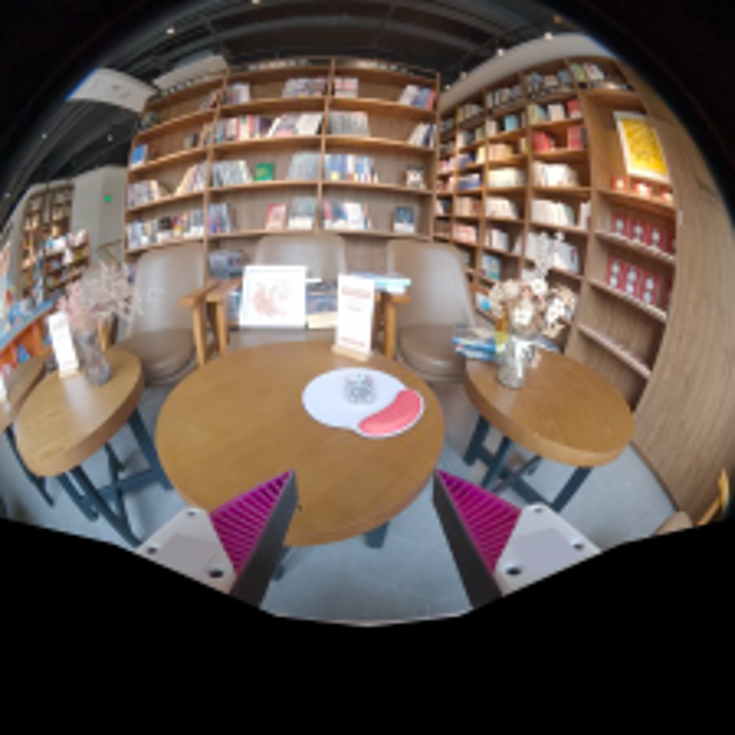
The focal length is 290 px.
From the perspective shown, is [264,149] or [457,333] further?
[264,149]

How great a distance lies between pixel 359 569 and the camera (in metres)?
0.732

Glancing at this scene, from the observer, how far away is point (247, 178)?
166.6 centimetres

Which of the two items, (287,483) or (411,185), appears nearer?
(287,483)

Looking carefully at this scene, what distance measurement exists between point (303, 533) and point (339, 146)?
2461 mm

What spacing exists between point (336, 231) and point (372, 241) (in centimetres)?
42.8

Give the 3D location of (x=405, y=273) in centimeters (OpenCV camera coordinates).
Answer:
(18.4, -45.5, 135.8)

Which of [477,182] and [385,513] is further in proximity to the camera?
[477,182]

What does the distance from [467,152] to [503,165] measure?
0.926m

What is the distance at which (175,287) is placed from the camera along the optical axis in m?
1.145

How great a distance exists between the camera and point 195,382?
0.610 metres

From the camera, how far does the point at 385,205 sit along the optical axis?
2183mm

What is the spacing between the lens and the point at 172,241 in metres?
1.753

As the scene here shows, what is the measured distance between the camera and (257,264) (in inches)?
48.72

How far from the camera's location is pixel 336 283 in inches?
50.53

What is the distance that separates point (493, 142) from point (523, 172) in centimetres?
67.3

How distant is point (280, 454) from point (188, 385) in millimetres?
330

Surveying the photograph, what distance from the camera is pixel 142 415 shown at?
49.79 inches

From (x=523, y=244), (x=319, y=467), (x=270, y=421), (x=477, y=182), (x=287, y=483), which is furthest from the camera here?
(x=477, y=182)

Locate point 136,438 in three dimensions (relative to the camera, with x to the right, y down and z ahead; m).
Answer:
(-0.762, 0.236, 0.684)

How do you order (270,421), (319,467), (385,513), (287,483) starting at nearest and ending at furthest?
(287,483)
(385,513)
(319,467)
(270,421)

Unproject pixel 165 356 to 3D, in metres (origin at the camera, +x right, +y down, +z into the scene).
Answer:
(-0.783, -0.040, 0.910)

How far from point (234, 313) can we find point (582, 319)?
272.4cm
